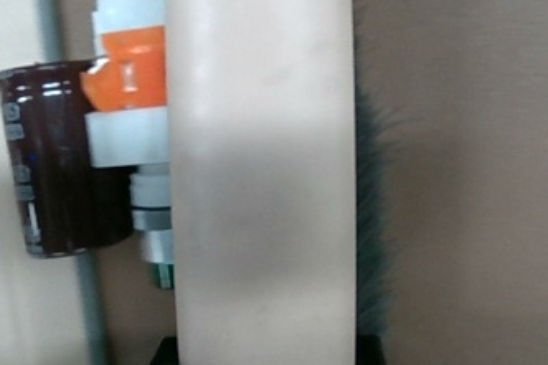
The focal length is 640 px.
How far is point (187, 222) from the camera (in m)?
0.127
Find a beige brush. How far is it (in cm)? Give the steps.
Pixel: (259, 134)
Endpoints: (174, 217), (355, 210)
Size in the image = √((355 − 174)² + (217 − 210)²) = 181 px
Actual size ≈ 3.7 cm
Distance = focal length × actual size ÷ size in the image = 640 × 3.7 ÷ 181 = 13.1 cm
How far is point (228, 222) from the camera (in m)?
0.123
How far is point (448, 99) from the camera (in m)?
0.170
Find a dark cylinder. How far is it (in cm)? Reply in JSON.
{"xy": [63, 159], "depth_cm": 15.5}
